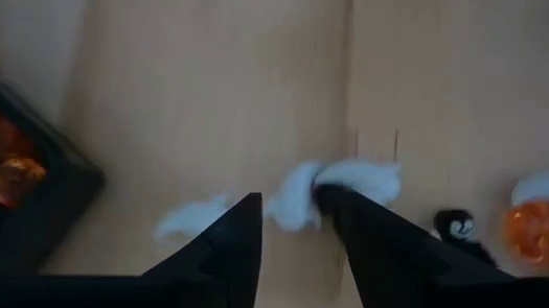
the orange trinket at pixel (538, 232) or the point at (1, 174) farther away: The point at (1, 174).
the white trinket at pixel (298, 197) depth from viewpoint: 139 millimetres.
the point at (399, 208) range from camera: 142 millimetres.
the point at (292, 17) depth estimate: 160 millimetres.
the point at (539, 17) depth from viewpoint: 148 millimetres.
